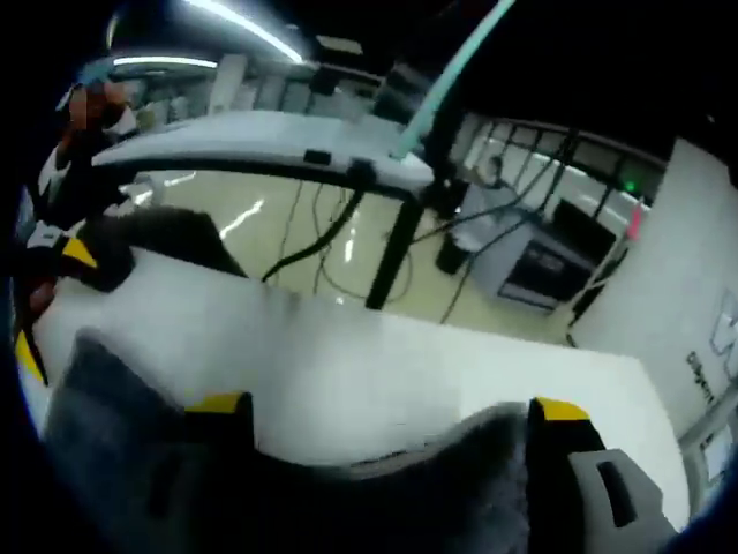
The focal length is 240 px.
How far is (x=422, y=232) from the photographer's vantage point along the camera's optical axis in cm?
252.9

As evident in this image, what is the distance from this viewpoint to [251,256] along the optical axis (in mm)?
1405

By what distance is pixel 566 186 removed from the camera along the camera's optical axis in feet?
9.425

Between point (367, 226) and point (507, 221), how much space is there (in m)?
1.219

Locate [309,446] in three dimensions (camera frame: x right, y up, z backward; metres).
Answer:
(-0.043, -0.091, -0.115)

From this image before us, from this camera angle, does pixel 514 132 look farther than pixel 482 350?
Yes

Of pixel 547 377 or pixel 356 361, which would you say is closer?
pixel 356 361

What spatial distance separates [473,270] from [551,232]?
0.823m

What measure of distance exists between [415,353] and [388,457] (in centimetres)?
9.5

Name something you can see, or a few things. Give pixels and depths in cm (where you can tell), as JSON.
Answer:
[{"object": "blurred grey towel", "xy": [346, 496]}, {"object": "table", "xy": [438, 358], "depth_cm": 20.7}, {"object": "desk", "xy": [265, 156], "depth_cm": 11.2}]

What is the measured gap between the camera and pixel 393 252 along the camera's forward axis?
385mm

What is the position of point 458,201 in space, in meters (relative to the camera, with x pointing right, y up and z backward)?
(0.860, 0.997, -2.619)

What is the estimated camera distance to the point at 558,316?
6.800 ft

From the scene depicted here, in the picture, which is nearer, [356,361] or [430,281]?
[356,361]

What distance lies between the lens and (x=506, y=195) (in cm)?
182.8

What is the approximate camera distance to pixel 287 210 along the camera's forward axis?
1949mm

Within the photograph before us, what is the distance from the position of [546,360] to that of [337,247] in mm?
1667

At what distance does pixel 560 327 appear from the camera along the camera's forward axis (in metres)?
2.068
